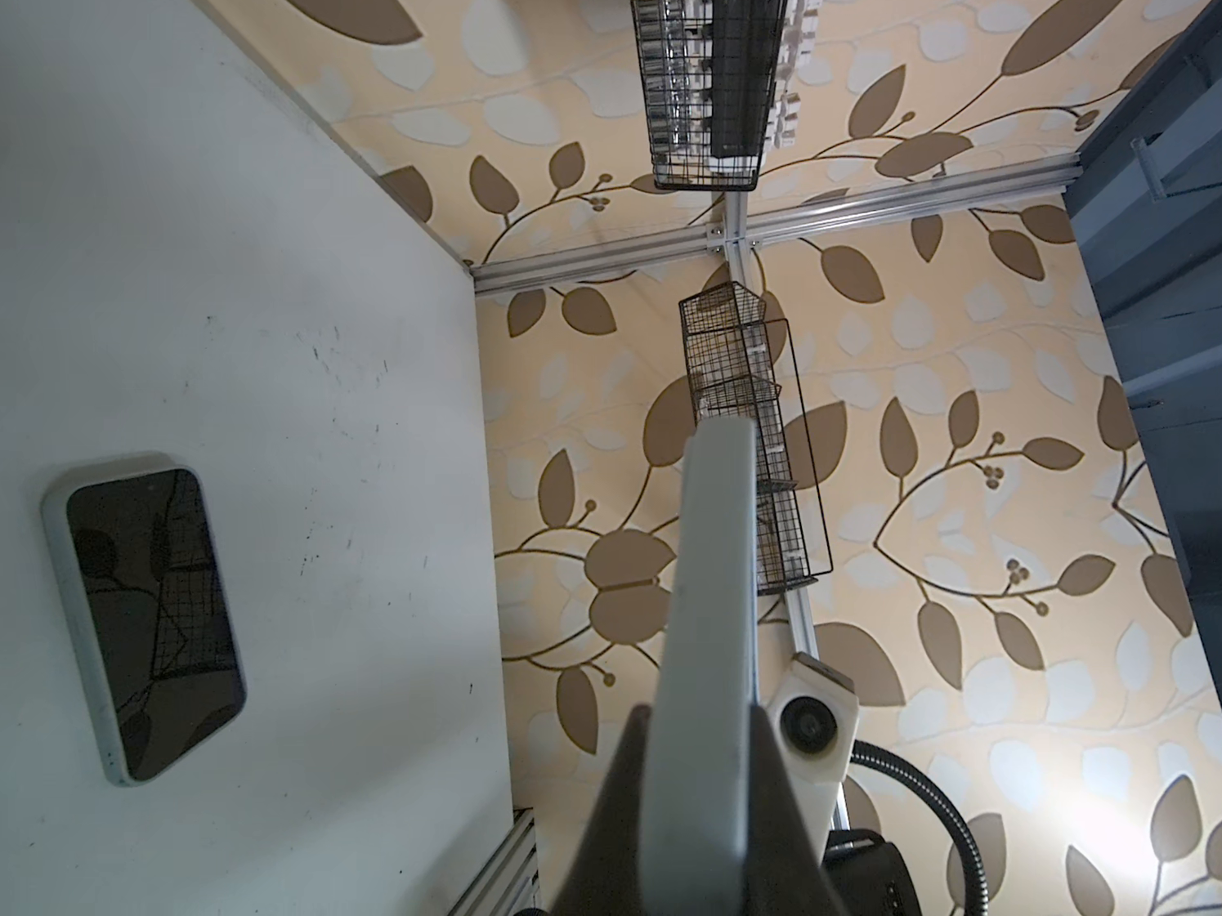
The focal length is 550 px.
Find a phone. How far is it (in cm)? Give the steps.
Location: (127, 522)
Edge pixels: (113, 464), (180, 757)
Apparent span = sqrt((180 - 113)**2 + (757 - 464)**2) = 301 px
Actual span ~ 15.4 cm
Depth = focal length * actual span / apparent span = 550 * 15.4 / 301 = 28.1 cm
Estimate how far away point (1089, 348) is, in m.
0.811
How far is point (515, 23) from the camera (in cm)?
49.4
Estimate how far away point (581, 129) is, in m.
0.627
